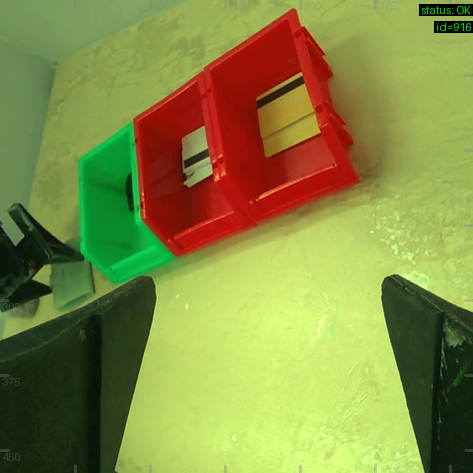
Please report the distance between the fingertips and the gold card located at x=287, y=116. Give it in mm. 334
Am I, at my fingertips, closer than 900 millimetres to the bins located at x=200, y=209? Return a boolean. true
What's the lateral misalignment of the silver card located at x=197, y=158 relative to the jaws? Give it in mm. left: 93
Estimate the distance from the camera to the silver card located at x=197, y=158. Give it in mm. 502
